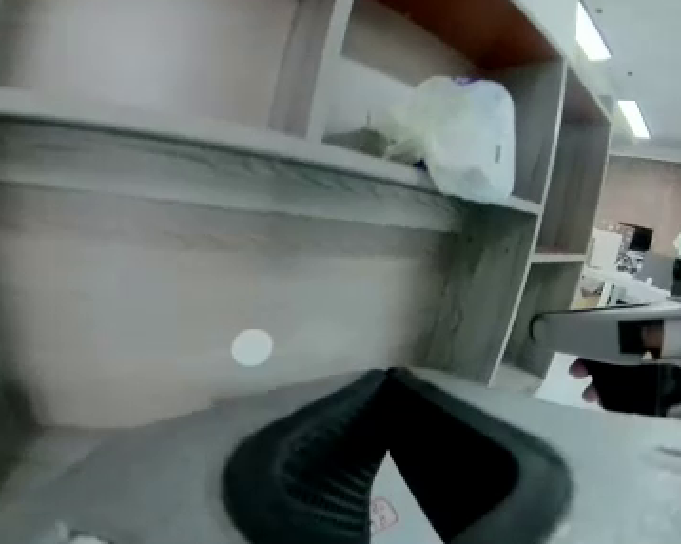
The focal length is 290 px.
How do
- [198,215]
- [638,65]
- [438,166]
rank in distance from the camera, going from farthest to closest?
[638,65] > [198,215] > [438,166]

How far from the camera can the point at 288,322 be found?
14.09 inches

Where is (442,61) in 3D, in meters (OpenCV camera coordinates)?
(0.134, -0.294, 0.320)

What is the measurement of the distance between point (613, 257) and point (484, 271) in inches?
95.98

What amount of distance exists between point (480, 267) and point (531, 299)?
0.891 feet

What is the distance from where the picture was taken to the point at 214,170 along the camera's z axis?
0.827 feet

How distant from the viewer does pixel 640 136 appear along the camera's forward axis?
244.8cm

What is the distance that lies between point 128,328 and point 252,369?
0.150 metres

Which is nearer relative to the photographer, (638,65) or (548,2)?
(548,2)

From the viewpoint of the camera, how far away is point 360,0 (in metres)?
0.248

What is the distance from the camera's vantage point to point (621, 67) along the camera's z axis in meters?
1.722

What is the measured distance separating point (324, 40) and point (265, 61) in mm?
136

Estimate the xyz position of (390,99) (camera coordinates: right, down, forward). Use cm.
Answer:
(5.8, -21.4, 31.4)

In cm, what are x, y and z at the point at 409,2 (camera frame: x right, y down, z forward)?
(6.9, -31.2, 24.2)

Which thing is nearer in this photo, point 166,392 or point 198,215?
point 198,215

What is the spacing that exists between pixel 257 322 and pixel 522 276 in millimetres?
337

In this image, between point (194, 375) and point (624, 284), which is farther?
point (624, 284)

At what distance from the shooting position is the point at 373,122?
1.035 ft

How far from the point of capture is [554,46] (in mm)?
229

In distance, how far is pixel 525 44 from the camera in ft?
0.814

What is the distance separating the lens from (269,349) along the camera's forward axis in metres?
0.358

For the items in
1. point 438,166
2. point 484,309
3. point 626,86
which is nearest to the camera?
point 438,166

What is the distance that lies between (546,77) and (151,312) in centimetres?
55.5
